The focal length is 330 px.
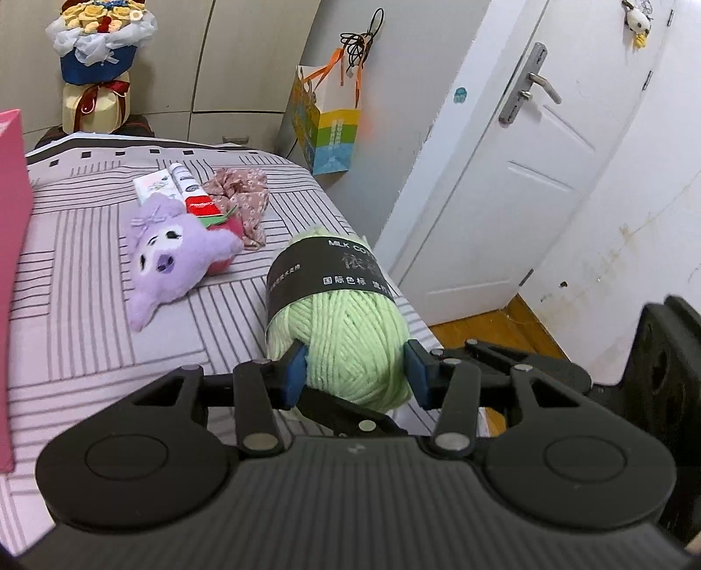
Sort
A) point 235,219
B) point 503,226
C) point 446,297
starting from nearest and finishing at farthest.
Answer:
point 235,219 < point 503,226 < point 446,297

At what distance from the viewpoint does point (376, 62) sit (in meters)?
0.694

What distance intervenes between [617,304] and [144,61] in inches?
76.02

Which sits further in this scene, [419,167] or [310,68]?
[310,68]

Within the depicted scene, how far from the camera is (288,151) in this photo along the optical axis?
1.177 m

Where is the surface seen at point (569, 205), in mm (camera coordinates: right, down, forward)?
(874, -265, 1097)

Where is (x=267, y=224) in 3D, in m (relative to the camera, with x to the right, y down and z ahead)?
(-0.095, -0.051, 0.351)

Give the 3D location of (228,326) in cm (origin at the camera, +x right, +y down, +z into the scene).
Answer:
(-9.8, 4.4, 24.1)

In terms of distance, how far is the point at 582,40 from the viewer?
52.0cm

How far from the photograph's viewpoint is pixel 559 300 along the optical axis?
130.2cm

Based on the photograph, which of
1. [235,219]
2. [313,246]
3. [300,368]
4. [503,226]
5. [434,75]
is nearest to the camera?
[300,368]

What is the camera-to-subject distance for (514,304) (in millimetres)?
1505

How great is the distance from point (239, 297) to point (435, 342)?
0.623 feet

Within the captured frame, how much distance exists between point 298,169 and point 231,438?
394 mm

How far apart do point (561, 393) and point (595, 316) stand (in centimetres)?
148.1

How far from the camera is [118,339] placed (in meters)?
0.191

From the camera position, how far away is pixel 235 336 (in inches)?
9.36

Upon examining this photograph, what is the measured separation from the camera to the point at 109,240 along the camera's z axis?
247 millimetres

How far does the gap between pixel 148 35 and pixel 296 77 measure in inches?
16.23

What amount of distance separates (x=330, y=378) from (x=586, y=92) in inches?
40.90

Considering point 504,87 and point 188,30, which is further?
point 188,30

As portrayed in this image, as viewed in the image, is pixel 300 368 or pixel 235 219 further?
pixel 235 219

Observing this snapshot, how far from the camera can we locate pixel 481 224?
91.0cm
